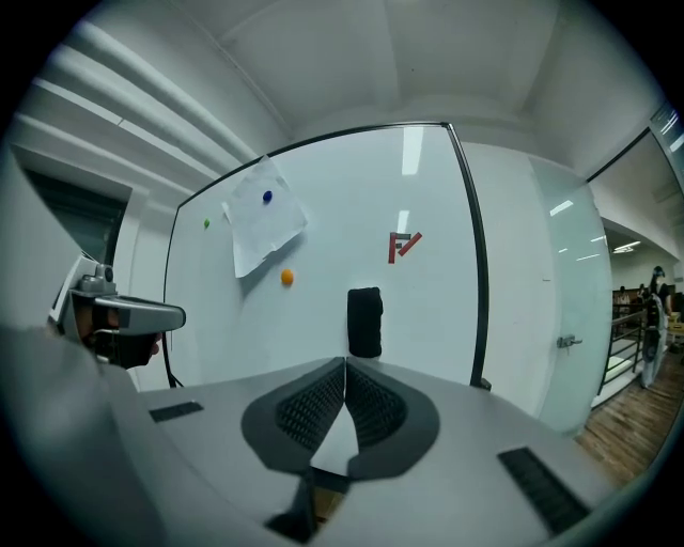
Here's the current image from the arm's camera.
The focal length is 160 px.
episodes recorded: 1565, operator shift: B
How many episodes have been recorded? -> 1565 episodes
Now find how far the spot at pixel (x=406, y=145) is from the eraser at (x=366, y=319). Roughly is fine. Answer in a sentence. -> My estimate is 380 mm.
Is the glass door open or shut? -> Open
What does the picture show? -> A fisheye view past a gripper's dark textured jaws shows a framed whiteboard with a sheet of paper, round colored magnets, red and black pieces and a black block on it, beside a glass door.
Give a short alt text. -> A gripper facing a whiteboard with paper and magnets on it, next to a frosted glass door.
